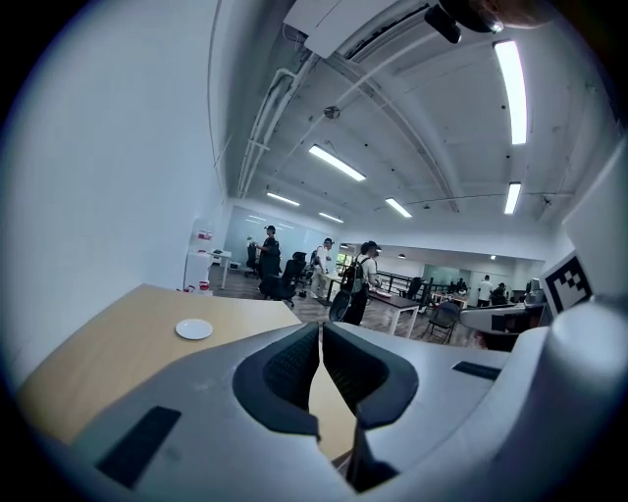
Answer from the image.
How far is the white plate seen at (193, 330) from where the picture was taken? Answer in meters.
0.444
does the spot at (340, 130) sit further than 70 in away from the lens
yes
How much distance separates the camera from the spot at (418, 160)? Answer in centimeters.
244.2
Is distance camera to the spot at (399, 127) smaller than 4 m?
yes
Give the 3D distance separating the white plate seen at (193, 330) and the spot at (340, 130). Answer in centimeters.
332.3
